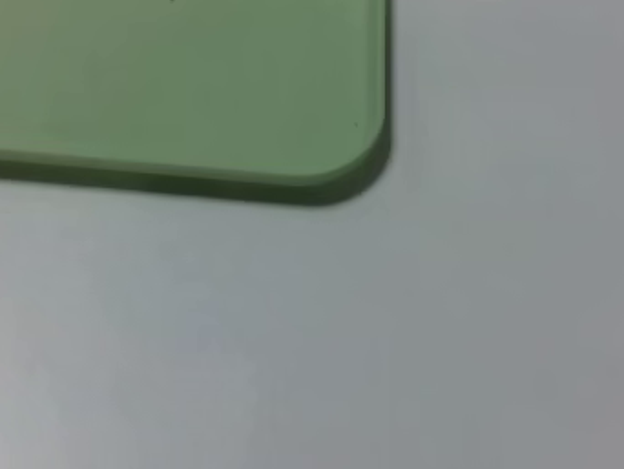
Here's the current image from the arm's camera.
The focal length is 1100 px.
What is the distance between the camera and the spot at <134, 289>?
0.385 metres.
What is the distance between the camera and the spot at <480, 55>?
0.458 metres.
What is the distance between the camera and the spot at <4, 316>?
0.374 metres.
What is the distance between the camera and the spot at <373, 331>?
0.387 metres.
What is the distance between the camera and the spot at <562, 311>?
0.399 metres.
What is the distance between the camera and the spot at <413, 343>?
0.386 metres.
